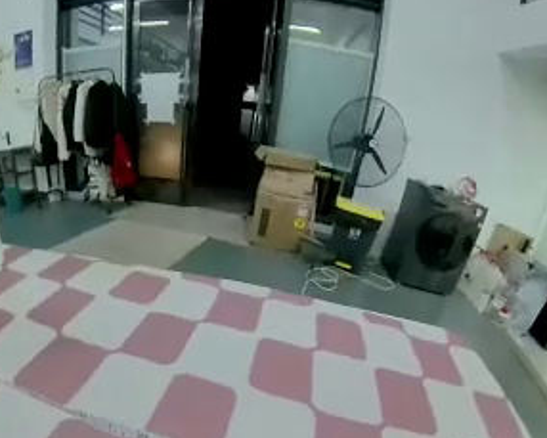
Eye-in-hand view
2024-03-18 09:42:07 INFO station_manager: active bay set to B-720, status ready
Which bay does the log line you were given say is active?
B-720
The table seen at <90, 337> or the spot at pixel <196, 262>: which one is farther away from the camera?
the spot at pixel <196, 262>
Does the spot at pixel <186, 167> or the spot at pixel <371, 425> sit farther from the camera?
the spot at pixel <186, 167>
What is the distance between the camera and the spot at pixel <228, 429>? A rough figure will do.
roughly 0.2 m
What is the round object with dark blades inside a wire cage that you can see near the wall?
A large fan
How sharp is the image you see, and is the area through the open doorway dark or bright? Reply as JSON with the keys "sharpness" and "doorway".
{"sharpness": "somewhat blurry", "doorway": "dark"}
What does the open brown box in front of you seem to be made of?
Cardboard
